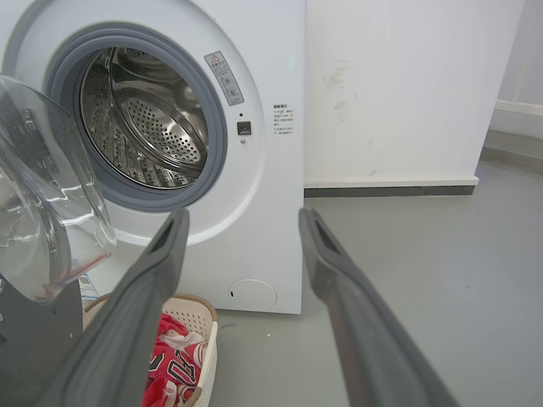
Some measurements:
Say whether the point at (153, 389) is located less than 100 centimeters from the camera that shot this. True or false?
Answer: true
